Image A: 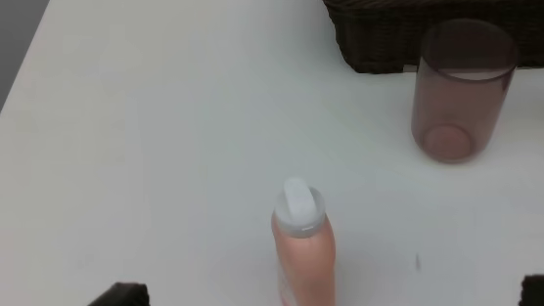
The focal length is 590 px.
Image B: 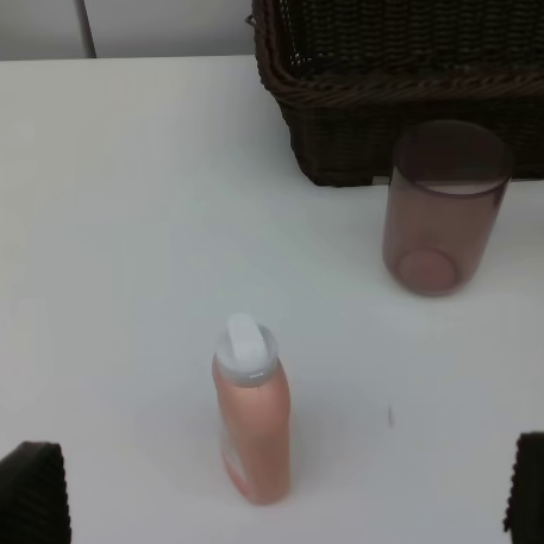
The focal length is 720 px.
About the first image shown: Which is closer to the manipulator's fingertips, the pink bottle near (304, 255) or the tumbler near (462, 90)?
the pink bottle

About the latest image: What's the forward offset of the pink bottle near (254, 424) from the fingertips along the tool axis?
16.9 centimeters

